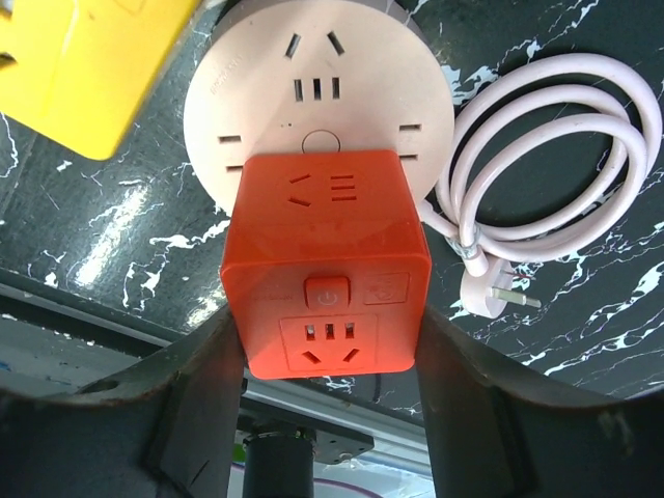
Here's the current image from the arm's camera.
(1) How far do I need to slide sideways to line up with the orange cube seen at (325, 265)? Use cm.
Solution: 0.1 left
(2) How far in the gripper's pointing direction does the pink round socket seen at (311, 93) lie beyond the fingertips? Use cm. Leave out the unit.
Solution: 4.8
(3) Which way, and how far, should the hand shift sideways to be centered on the pink round socket seen at (311, 93)? Use cm.
Solution: 0.6 left
(4) How far must the arm move sideways so the gripper is aligned with the yellow cube seen at (83, 62)? Use cm.
Solution: 4.2 left
